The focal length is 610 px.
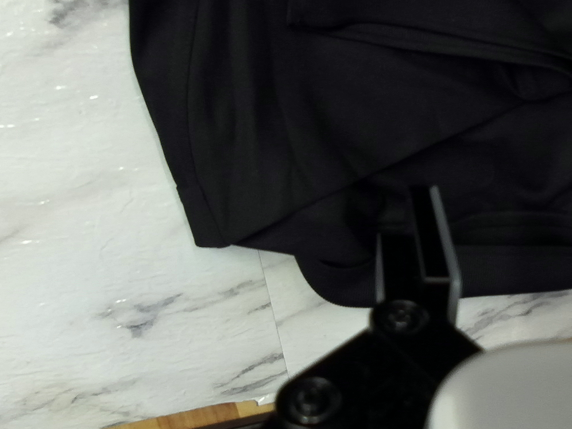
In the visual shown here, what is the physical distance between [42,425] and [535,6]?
37.3 centimetres

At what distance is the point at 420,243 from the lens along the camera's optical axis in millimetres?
120

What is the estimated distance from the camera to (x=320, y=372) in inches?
3.98

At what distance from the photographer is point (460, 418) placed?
7.1cm

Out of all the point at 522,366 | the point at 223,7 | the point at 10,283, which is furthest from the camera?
the point at 10,283

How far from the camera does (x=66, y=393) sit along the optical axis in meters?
0.382

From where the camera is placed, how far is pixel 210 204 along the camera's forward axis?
1.002ft

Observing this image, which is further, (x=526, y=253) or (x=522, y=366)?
(x=526, y=253)

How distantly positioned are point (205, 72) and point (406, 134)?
0.102 meters

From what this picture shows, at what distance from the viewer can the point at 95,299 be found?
0.357 m

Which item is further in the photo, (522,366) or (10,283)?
(10,283)

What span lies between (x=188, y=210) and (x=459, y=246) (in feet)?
0.468

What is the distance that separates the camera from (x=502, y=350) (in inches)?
3.07

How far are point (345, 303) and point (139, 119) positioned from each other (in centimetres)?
14.8

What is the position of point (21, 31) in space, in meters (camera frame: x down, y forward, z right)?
(-0.086, 0.296, -0.123)

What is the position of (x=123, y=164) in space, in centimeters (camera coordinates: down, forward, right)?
(-2.6, 32.4, -8.3)

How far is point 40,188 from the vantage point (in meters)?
0.329
